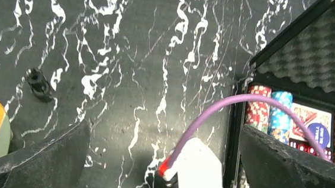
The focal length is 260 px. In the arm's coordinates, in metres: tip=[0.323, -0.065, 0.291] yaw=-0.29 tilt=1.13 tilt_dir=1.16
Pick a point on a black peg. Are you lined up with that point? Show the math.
Black peg: at (38, 83)
Where the gripper would land if lowered vertically: (120, 147)
Error right in the picture ≈ -0.119 m
Error up in the picture ≈ 0.079 m
Picture right, in the arm's axes = (cos(yaw), sin(yaw)) = (cos(-0.29), sin(-0.29)) = (0.958, -0.286)
Picture up, in the arm's axes = (-sin(yaw), cos(yaw)) = (0.286, 0.958)
Move = error right × picture right + error up × picture up = -0.119 × (0.958, -0.286) + 0.079 × (0.286, 0.958) = (-0.091, 0.110) m
Target = tip + move = (0.323, -0.065) + (-0.091, 0.110) = (0.232, 0.045) m
Length of the move = √((-0.091)² + 0.110²) = 0.143 m
Lined up (within 0.02 m)? 0.143 ≥ 0.02, so no
